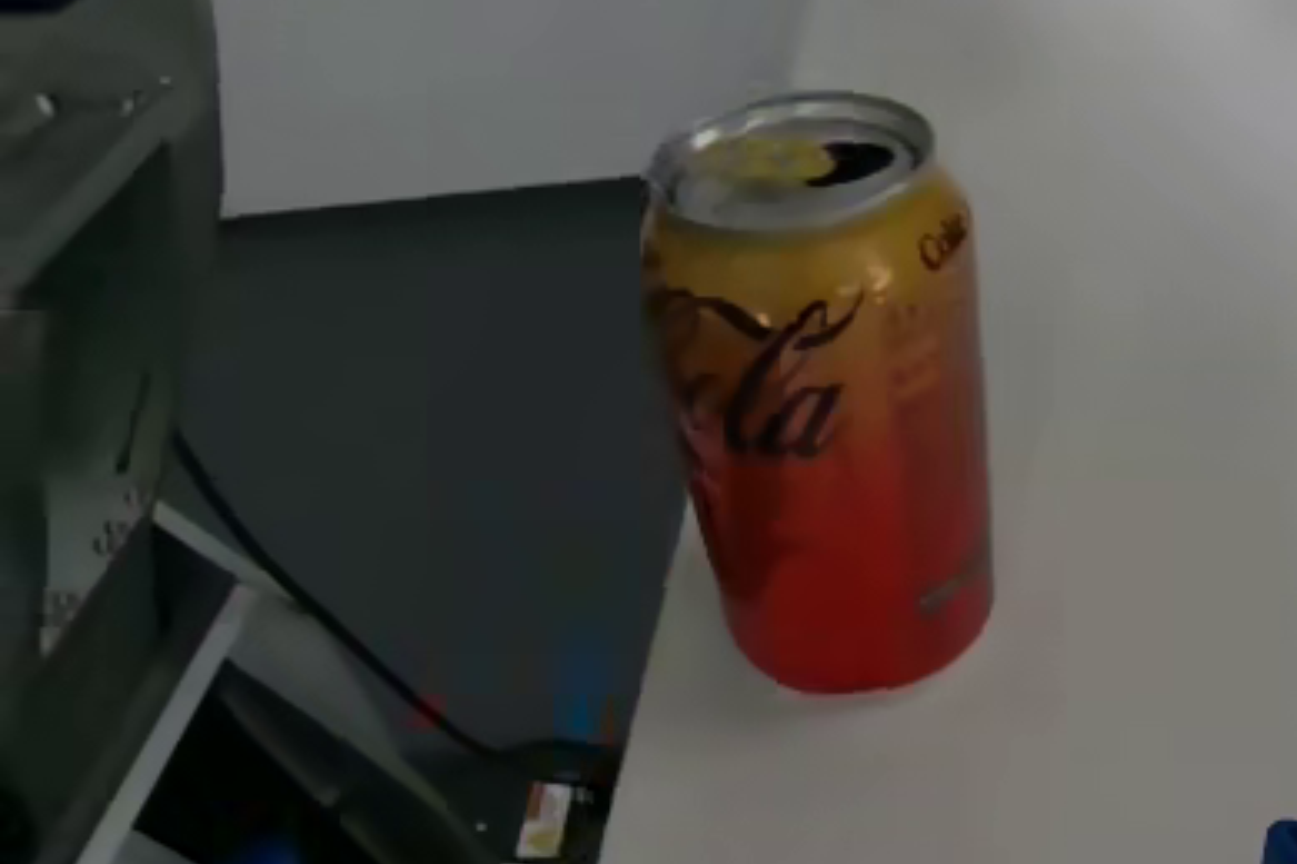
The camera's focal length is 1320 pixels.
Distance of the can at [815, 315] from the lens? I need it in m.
It's 0.244 m away.
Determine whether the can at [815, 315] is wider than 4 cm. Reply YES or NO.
YES
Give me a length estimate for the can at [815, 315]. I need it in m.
It's about 0.137 m long.
